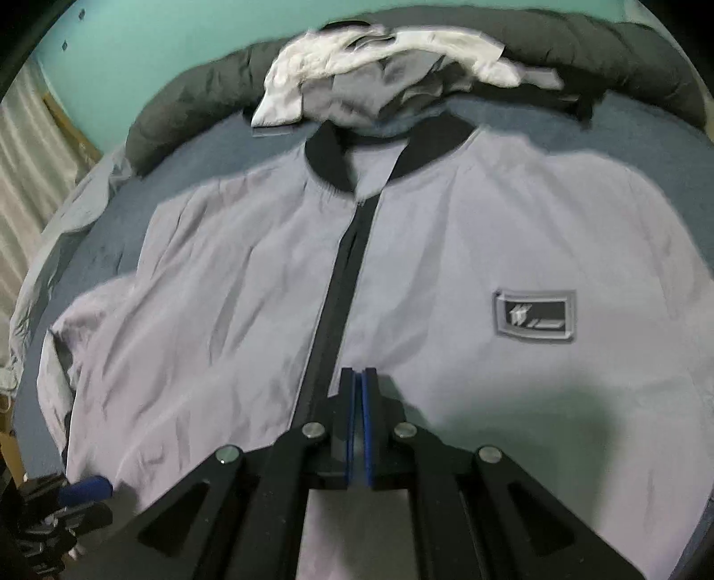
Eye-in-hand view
**Question:** Using depth, how far is pixel column 371, row 529 from pixel column 469, row 276?
**Answer:** 129 mm

**Question:** What distance separates pixel column 469, row 276 from the camera?
**Answer:** 132 mm

**Question:** Camera distance of pixel column 371, row 529?
**Answer:** 87 mm

**Question:** Checking: how far is pixel column 283, row 145 from my camera right now?
**Answer:** 333 mm

**Question:** Tell me: pixel column 358, row 401 or pixel column 341, row 443, which is nearer the camera?
**Answer:** pixel column 341, row 443

**Question:** What distance is pixel column 570, row 171 from the camera at?
**Answer:** 125 mm

